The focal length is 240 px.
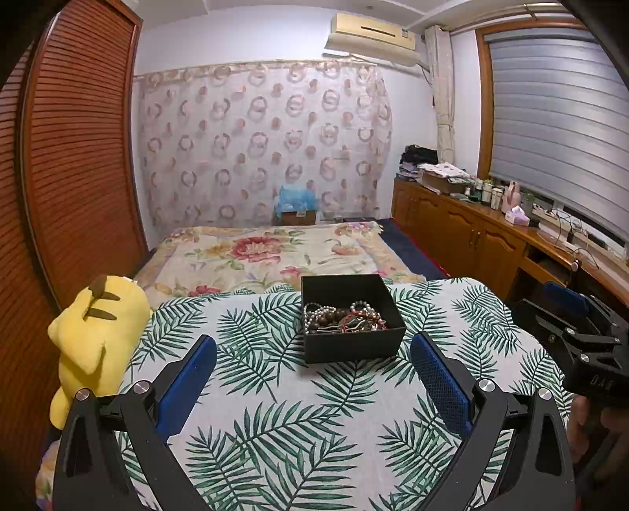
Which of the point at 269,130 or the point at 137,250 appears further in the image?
the point at 269,130

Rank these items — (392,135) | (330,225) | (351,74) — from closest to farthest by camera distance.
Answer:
(330,225) → (351,74) → (392,135)

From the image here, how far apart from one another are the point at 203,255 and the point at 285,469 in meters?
1.13

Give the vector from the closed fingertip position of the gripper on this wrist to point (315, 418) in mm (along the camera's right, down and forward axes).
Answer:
(1, 132, 99)

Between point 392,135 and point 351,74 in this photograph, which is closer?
point 351,74

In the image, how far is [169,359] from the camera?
283 mm

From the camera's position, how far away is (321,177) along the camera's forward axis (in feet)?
6.91

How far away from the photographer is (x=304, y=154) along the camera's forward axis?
198.3 cm

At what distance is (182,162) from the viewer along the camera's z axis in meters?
1.75

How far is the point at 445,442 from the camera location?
186 mm

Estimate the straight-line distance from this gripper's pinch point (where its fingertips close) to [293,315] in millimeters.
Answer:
256

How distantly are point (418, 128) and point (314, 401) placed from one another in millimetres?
2562

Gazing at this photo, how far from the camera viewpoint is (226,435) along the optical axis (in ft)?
0.66

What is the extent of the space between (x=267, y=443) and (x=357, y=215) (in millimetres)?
2252

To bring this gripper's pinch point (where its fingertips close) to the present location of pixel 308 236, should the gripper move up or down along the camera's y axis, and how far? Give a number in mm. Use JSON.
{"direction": "up", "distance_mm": 211}

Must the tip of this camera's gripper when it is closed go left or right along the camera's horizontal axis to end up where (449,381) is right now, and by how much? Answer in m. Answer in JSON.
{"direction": "right", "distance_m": 0.051}

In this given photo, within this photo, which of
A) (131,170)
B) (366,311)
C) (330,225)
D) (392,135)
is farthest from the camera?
(392,135)

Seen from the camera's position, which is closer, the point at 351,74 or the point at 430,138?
the point at 351,74

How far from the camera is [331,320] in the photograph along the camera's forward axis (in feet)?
1.09

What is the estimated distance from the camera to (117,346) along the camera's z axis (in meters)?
0.41

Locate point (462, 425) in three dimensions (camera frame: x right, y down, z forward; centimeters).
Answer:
(4.9, 5.3, 5.6)

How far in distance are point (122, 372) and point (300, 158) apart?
6.691 ft

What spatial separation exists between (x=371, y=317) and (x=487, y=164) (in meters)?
2.04

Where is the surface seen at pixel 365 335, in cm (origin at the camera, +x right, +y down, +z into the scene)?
(6.2, 8.2, 27.7)

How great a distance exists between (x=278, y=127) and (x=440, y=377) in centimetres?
216.7

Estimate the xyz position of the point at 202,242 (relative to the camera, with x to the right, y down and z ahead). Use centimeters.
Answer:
(-62.4, -14.1, 125.1)

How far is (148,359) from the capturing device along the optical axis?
276mm
